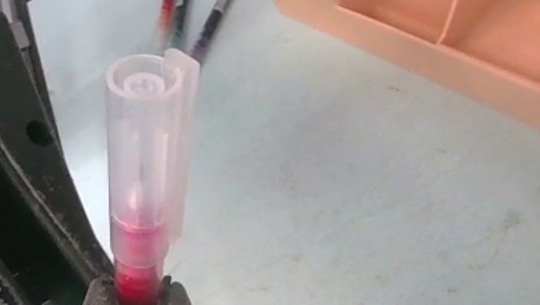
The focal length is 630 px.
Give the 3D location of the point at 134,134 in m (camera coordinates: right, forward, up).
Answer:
(-0.021, 0.098, 0.003)

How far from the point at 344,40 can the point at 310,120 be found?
7.1 centimetres

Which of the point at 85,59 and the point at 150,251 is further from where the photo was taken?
the point at 85,59

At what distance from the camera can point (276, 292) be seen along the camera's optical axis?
1.354 feet

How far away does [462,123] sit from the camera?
43.0 centimetres

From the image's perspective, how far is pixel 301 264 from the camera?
0.418m

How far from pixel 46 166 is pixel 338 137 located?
30.3 cm

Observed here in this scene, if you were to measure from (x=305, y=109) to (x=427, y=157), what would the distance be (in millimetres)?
98

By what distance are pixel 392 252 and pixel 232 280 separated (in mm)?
106

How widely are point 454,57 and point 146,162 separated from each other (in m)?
0.339

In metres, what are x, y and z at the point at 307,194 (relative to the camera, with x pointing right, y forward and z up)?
(0.024, 0.444, -0.029)

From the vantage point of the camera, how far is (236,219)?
1.490 feet

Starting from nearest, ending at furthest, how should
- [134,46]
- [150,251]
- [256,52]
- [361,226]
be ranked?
[150,251], [361,226], [256,52], [134,46]

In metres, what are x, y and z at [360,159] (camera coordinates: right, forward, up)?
(0.058, 0.444, -0.006)

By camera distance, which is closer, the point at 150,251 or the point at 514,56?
the point at 150,251

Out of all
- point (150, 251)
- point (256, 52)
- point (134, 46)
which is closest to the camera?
point (150, 251)

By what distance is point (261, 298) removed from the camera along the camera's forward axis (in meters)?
0.415

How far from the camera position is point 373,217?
0.418m

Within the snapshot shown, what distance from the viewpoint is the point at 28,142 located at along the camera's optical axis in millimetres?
178

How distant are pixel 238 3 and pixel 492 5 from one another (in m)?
0.214

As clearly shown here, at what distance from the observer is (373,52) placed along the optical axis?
1.582 ft

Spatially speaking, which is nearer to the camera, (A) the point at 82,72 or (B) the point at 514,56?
(B) the point at 514,56

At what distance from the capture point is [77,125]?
0.570 metres
